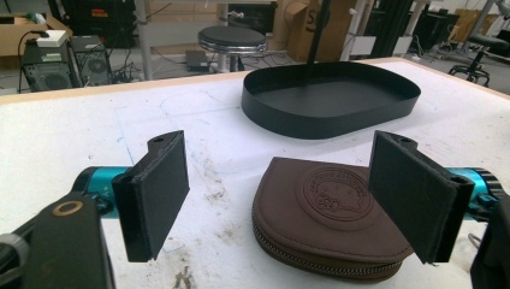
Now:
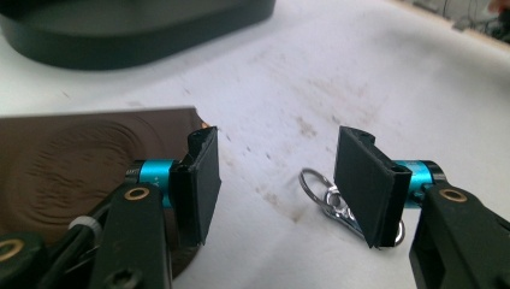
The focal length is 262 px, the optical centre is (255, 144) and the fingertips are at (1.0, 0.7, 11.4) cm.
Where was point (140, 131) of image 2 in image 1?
[364, 178]
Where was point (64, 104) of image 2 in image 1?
[284, 155]
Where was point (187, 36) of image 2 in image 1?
[355, 122]
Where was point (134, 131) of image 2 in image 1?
[361, 177]
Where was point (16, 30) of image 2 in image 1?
[252, 104]
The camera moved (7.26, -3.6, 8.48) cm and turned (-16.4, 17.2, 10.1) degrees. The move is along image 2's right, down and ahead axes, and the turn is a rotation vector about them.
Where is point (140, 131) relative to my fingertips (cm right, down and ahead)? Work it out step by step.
Match in image 1: (364, 178)
Lens distortion: small
With the camera's turn undone = (364, 178) rotated by (16.4, -17.2, -10.1) degrees = (278, 91)
Parallax in x = 278 - 140 = 138 px
Pixels from centre = 278 - 255 = 23 px
Depth = (focal length * move right - pixels from centre * move ahead) / parallax = (262 * 7.26 - 23 * 8.48) / 138 = (1902.12 - 195.04) / 138 = 1707.08 / 138 = 12.4 cm
Right of the camera = (x - centre x) * depth / focal length = (140 - 255) * 12.4 / 262 = -5.4 cm
Down from the camera = (y - centre y) * depth / focal length = (131 - 144) * 12.4 / 262 = -0.6 cm
Offset = (right, down, depth) - fingertips = (-5.4, -0.6, 12.4) - (1.0, 0.7, 11.4) = (-6.4, -1.3, 1.0) cm
Between the fingers? no
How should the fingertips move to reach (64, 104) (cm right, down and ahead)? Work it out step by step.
Match in image 1: (284, 155)
Lens distortion: small
With the camera's turn undone = (284, 155) rotated by (16.4, -17.2, -10.1) degrees = (199, 80)
Parallax in x = 199 - 64 = 135 px
Pixels from centre = 199 - 255 = -56 px
Depth = (focal length * move right - pixels from centre * move ahead) / parallax = (262 * 7.26 - (-56) * 8.48) / 135 = (1902.12 - (-474.88)) / 135 = 2377 / 135 = 17.6 cm
Right of the camera ~ -13.0 cm
Down from the camera ~ -2.7 cm
Offset = (right, down, depth) - fingertips = (-13.0, -2.7, 17.6) - (1.0, 0.7, 11.4) = (-14.0, -3.4, 6.2) cm
Between the fingers? no
